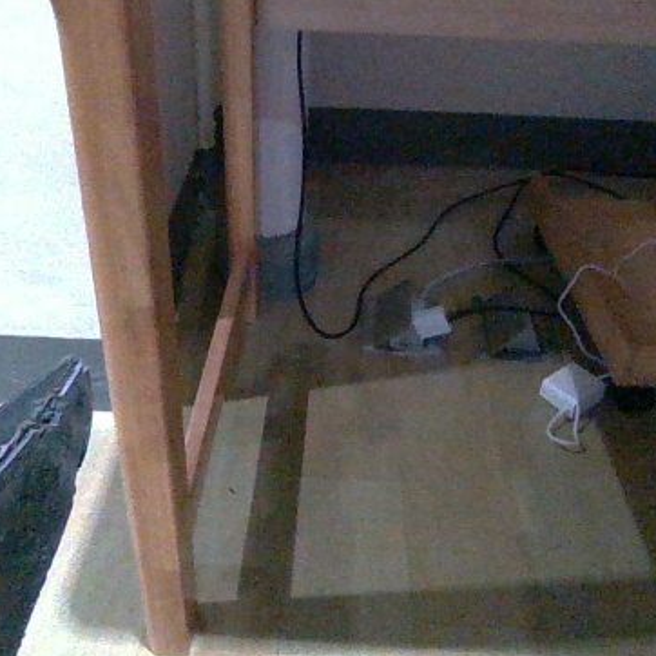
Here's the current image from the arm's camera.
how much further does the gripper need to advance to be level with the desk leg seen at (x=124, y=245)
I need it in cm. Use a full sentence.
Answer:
Projected onto the approach axis, the distance from the fingertips to the desk leg seen at (x=124, y=245) comes to 27.0 centimeters.
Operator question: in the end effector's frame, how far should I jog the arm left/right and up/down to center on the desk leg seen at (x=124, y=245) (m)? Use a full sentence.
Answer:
To center the desk leg seen at (x=124, y=245) on the tool axis, the gripper moves 0.113 meters to the left and 0.135 meters down.
